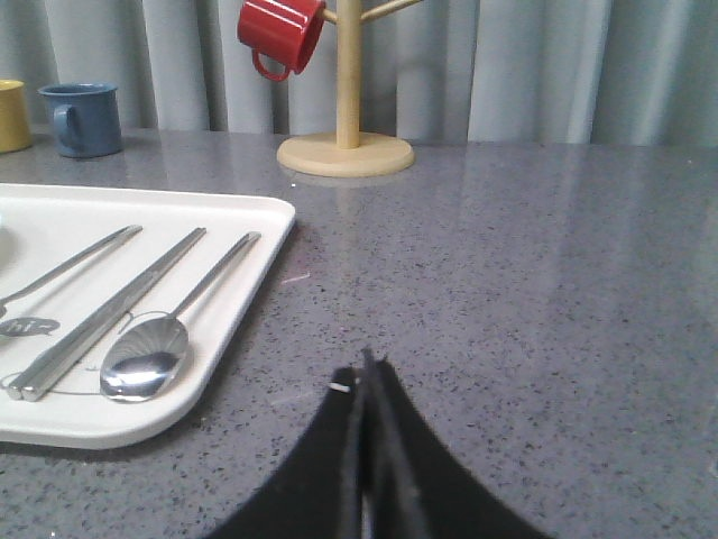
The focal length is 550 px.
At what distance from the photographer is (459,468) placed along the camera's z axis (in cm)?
7.6

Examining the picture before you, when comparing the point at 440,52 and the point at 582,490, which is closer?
the point at 582,490

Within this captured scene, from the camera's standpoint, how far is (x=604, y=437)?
0.23 m

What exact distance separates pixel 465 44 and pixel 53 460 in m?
0.59

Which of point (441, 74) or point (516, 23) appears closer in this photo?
point (516, 23)

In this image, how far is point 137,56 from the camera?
70.4 centimetres

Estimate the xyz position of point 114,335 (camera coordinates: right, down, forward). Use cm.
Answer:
(-12.6, 4.1, 29.1)

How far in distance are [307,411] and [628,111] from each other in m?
0.60

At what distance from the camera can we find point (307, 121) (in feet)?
2.32

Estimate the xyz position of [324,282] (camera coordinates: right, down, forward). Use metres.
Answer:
(-0.019, 0.016, 0.345)

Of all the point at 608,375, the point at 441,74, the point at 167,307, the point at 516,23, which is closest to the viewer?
the point at 608,375

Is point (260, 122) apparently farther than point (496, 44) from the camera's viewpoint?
Yes

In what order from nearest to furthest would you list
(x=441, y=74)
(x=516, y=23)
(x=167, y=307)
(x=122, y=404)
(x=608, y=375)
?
(x=122, y=404) → (x=608, y=375) → (x=167, y=307) → (x=516, y=23) → (x=441, y=74)

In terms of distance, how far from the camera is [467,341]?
28.8 cm

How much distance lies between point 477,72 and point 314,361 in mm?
490

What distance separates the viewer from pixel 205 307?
31.5cm

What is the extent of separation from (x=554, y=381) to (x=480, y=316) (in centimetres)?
6.1

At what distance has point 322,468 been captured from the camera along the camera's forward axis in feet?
0.25

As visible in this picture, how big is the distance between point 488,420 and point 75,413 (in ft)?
0.58

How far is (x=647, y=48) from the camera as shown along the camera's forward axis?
0.63 metres

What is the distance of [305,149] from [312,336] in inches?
13.66

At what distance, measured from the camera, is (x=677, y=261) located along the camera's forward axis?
1.244 ft

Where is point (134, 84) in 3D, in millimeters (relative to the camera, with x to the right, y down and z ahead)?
(-286, -222, 720)
